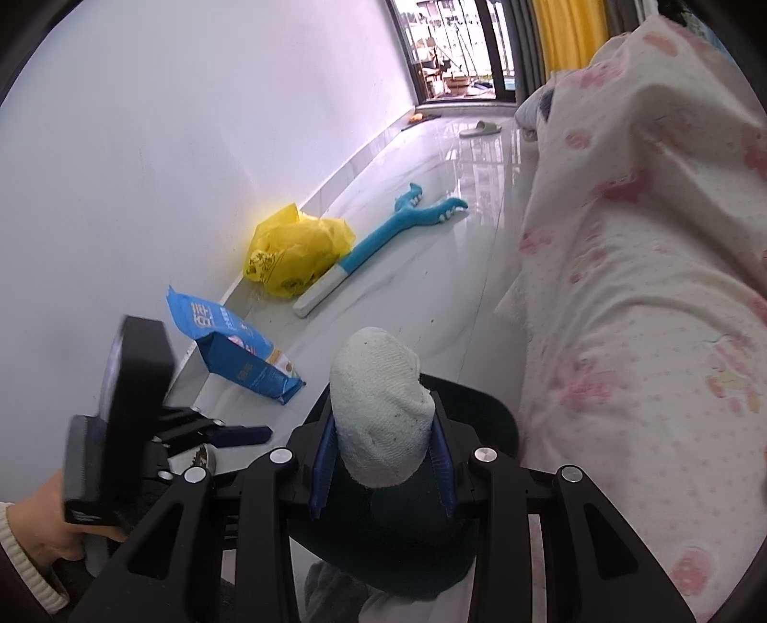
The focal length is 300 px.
If you cut the photo vertically between the white sock near (x=382, y=407) and the blue tissue pack, would the blue tissue pack be on the right-hand piece?
No

Someone directly behind the camera, looking where it looks, wants to face the blue tissue pack. Should they turn right or left?
Left

If someone subtracted the length of the blue tissue pack from the length of the white sock near (x=382, y=407) and got a positive number, did they make an error?
Yes

Suppose a depth sensor read the slipper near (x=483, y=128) as exactly as far away as the white sock near (x=382, y=407), and the reading for the white sock near (x=382, y=407) was accurate. Was the reading for the slipper too low or too high?
Too low

To focus on the white sock near (x=382, y=407) instead of the blue tissue pack, should a photographer set the lens nearer or farther?
Nearer

If you rotated this photo by 180 degrees, would the white sock near (x=382, y=407) be the higher of the two, compared with the slipper?
Yes

